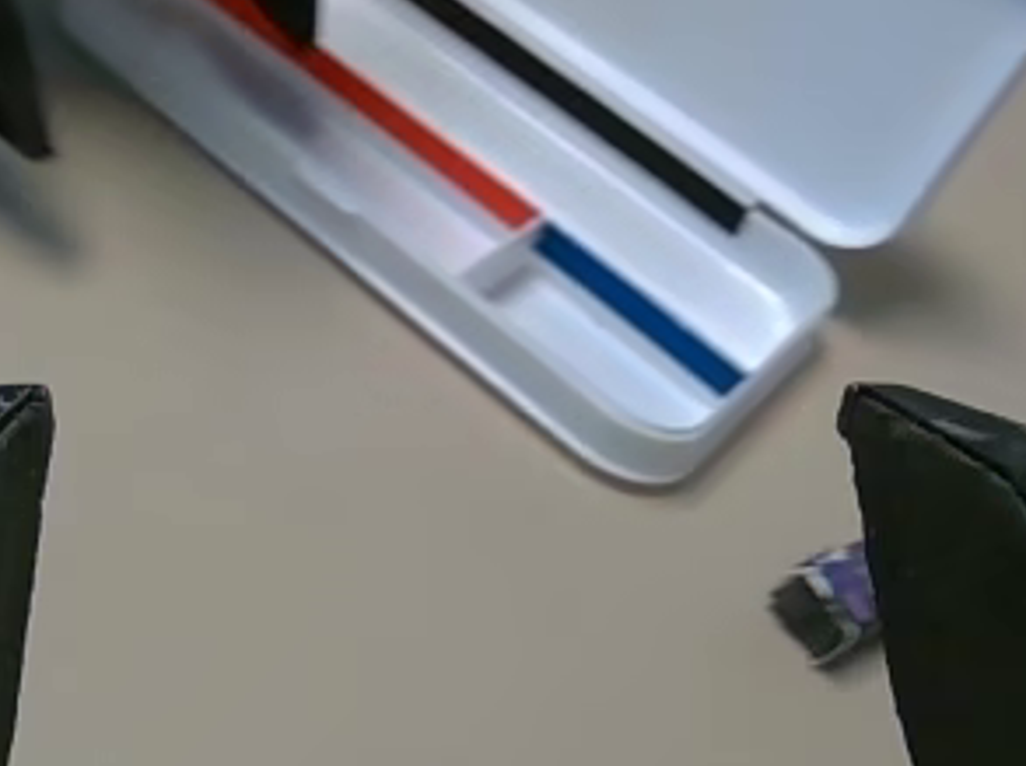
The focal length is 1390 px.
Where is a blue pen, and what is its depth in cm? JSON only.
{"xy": [639, 306], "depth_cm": 32.2}
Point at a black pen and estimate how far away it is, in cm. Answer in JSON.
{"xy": [551, 78], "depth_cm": 34.0}
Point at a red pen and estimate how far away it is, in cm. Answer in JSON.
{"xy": [337, 92], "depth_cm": 34.2}
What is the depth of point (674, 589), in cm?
28.2
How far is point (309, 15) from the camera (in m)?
0.32
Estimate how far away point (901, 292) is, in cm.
36.2
